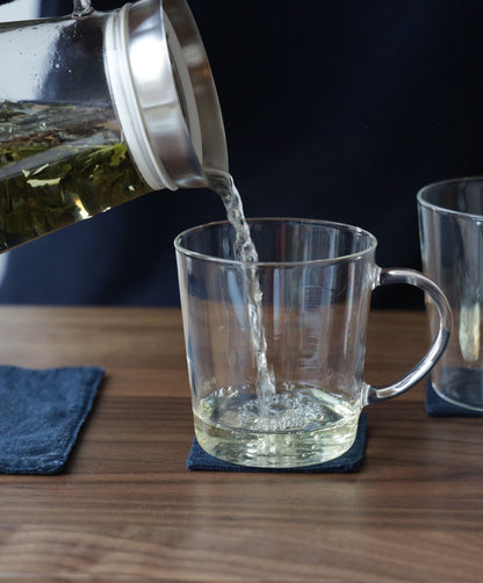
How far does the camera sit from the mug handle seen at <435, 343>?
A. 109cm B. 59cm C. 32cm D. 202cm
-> B
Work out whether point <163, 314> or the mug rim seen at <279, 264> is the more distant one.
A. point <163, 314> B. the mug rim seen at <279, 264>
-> A
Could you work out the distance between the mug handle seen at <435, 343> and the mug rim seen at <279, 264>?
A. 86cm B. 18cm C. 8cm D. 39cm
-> C
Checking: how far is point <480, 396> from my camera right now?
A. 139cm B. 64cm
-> B
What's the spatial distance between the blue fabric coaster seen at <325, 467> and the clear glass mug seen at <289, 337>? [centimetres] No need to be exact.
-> 6cm
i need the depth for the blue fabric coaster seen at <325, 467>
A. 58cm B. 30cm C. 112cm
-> A
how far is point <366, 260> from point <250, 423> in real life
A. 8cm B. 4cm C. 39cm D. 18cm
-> A
